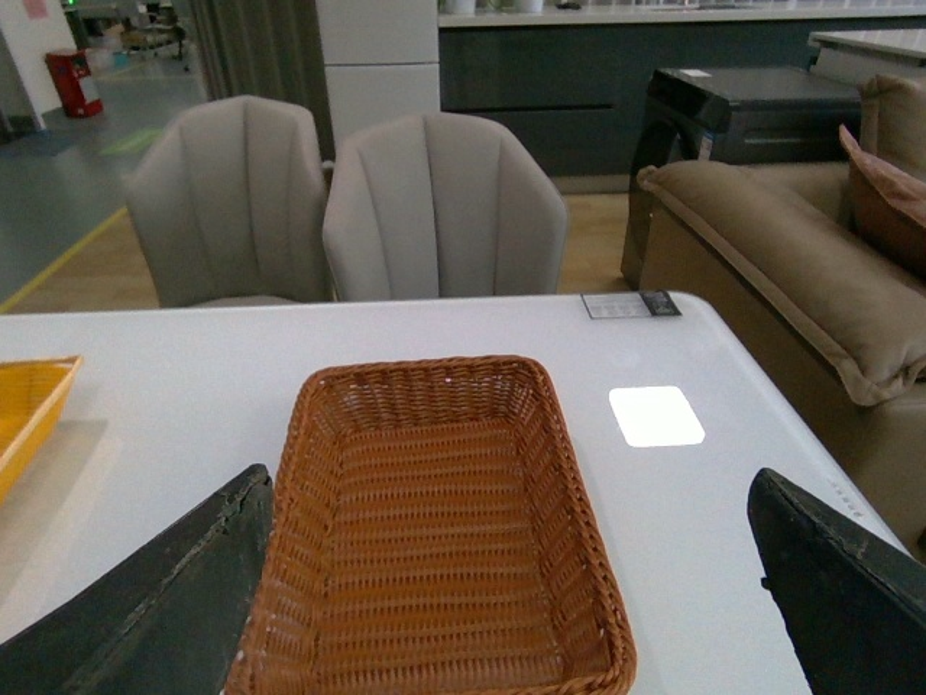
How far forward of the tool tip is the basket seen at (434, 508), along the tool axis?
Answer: 29.7 centimeters.
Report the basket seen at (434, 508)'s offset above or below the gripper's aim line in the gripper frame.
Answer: Down by 30.4 centimeters.
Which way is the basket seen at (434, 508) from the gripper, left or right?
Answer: Left.
